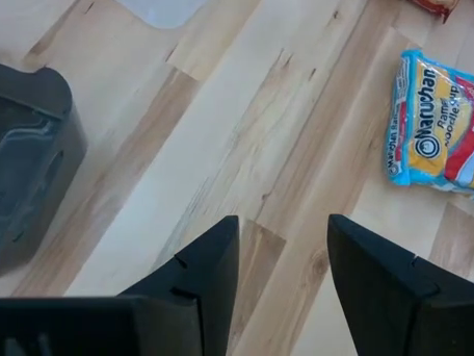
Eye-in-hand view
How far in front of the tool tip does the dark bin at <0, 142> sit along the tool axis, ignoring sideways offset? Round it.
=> 15 centimeters
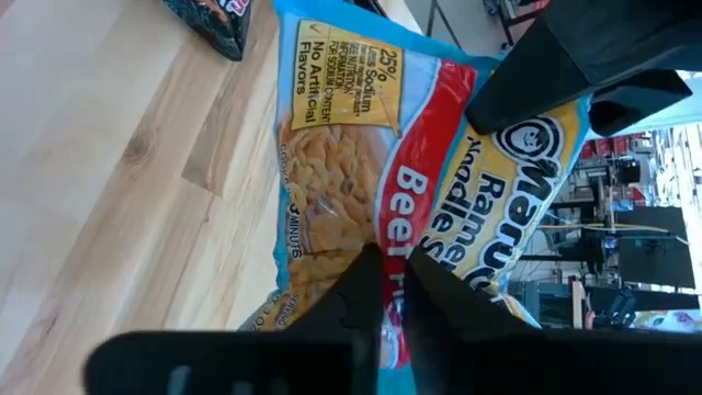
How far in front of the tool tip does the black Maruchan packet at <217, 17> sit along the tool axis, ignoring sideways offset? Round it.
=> 23 centimeters
